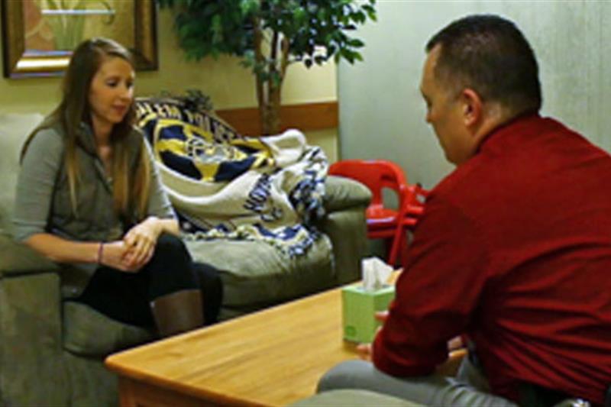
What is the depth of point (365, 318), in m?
2.365
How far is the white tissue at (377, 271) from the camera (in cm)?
241.0
